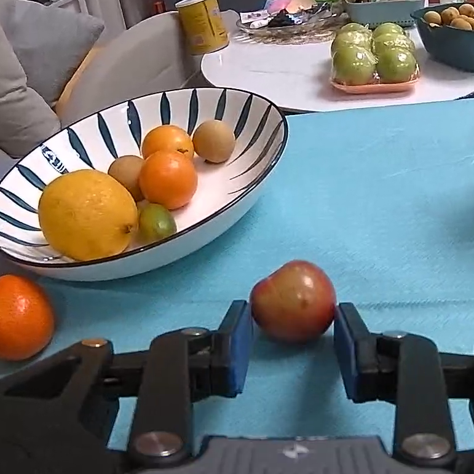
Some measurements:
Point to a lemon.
column 88, row 214
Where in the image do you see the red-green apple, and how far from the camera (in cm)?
column 294, row 300, 14 cm
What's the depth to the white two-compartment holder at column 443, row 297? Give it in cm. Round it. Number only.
White two-compartment holder not found.
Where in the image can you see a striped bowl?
column 238, row 108
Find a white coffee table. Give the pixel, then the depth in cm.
column 288, row 77, 71 cm
